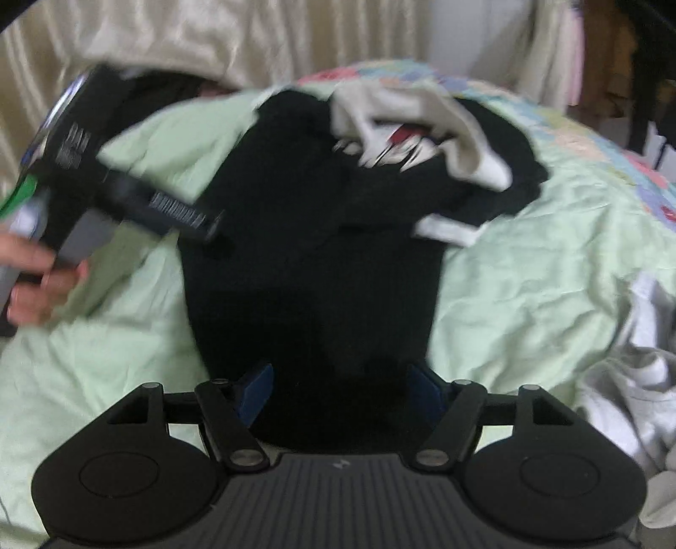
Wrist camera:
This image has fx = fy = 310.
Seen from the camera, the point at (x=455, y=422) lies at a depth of 0.069 m.
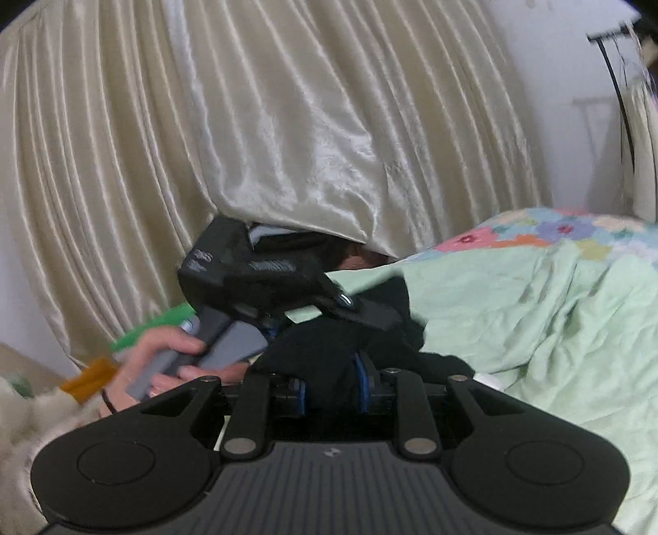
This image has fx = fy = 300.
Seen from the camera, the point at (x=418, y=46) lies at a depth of 0.892 m.
